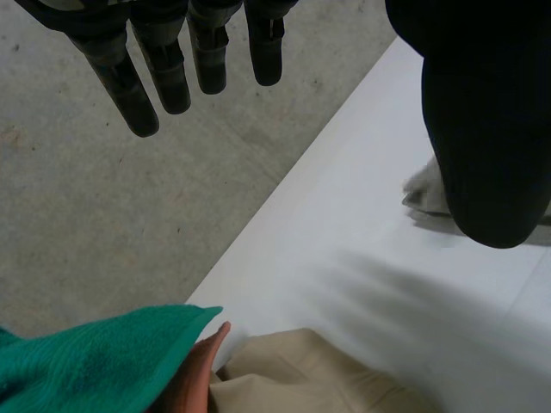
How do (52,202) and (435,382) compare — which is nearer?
(435,382)

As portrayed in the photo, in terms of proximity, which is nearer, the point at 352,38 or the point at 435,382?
the point at 435,382

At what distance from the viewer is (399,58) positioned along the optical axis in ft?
2.114

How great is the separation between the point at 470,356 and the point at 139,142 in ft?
1.956

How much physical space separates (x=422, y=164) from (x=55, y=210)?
22.99 inches

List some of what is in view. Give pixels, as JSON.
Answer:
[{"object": "flat beige cloth", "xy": [298, 382]}]

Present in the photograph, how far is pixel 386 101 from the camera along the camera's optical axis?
540 millimetres

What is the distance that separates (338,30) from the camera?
2.408 feet

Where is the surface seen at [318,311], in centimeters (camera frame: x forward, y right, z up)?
(32.8, 4.0, -9.9)

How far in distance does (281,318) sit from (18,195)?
1.635 feet

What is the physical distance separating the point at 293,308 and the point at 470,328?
0.192 metres

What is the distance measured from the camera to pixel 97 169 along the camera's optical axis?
23.53 inches

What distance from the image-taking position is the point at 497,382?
0.175 meters

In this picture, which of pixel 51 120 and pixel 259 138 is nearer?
pixel 51 120

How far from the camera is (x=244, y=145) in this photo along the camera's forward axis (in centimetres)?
68.5

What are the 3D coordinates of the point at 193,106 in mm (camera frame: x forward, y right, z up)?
(644, -159, 197)

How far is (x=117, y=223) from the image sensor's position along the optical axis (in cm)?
61.6

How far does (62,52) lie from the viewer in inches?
22.22
